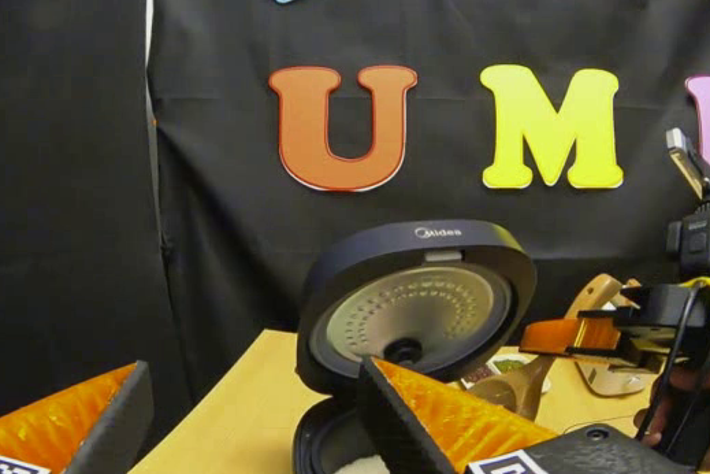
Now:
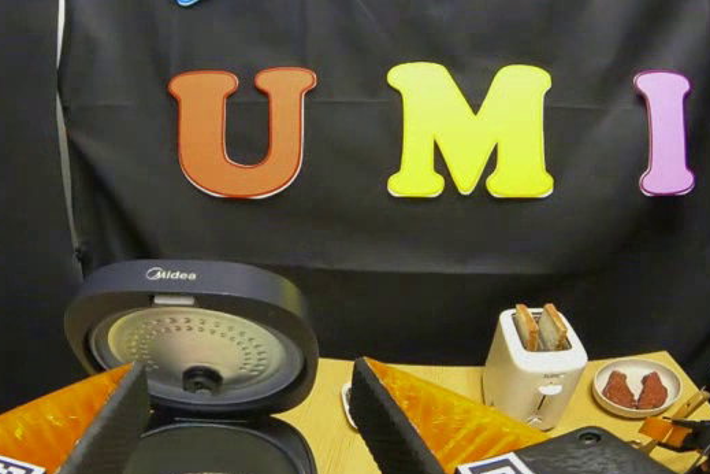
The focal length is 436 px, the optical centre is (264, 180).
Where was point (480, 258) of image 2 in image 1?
[564, 244]
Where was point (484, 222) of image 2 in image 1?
[566, 211]
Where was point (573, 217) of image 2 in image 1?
[640, 205]
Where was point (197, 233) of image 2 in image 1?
[297, 227]
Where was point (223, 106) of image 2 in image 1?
[326, 101]
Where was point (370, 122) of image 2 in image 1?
[464, 119]
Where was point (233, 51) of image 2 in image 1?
[331, 49]
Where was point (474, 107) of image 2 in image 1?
[555, 106]
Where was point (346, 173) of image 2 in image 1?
[444, 166]
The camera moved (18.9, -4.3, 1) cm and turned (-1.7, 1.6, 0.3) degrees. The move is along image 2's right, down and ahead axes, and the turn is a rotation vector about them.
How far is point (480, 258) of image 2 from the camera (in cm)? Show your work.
In image 1: (564, 244)
Lens distortion: too large to triangulate
Depth by eye ≈ 76.6 cm
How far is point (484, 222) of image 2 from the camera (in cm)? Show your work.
In image 1: (566, 211)
Lens distortion: too large to triangulate
Depth by eye ≈ 76.7 cm
